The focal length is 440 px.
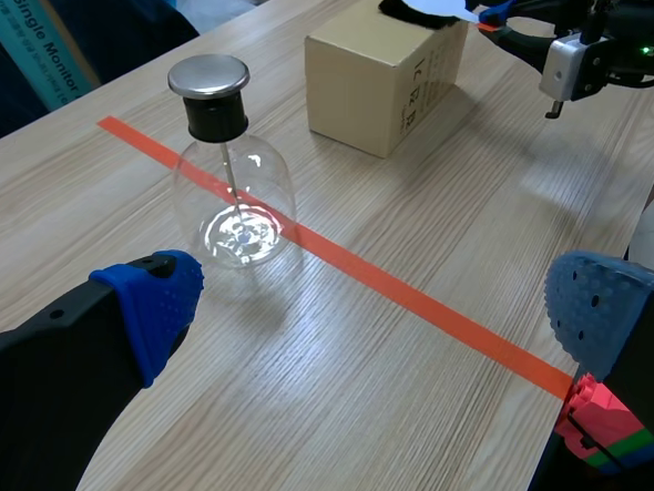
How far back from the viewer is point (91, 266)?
367 millimetres

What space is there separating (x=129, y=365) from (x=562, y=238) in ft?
1.239

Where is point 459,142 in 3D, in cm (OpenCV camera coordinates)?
(14.1, -11.0, 46.1)

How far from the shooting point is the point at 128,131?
0.485 m

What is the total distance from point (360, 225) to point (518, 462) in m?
0.218

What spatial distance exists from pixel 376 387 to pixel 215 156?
0.632ft

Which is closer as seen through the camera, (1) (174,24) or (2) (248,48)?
(2) (248,48)

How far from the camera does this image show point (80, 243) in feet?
1.256

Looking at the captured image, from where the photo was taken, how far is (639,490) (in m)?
0.252

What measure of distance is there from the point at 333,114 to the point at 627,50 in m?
0.256

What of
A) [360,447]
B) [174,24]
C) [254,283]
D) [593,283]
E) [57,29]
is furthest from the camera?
[174,24]

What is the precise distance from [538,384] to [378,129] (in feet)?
0.868

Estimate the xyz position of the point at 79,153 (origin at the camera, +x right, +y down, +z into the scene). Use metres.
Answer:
(-0.259, -0.096, 0.462)

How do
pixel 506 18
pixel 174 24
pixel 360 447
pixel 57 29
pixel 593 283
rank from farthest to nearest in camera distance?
pixel 174 24, pixel 57 29, pixel 506 18, pixel 360 447, pixel 593 283

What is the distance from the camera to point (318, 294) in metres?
0.345

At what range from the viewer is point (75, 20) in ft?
1.780

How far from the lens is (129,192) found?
0.422 m

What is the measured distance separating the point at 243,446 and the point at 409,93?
336 millimetres

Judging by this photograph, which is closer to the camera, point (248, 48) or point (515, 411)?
point (515, 411)

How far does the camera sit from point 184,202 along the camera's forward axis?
0.317 meters

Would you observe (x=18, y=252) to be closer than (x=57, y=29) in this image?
Yes

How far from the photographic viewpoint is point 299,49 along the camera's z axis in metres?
0.589

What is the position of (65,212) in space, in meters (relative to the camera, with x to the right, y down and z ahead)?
(-0.241, -0.031, 0.408)
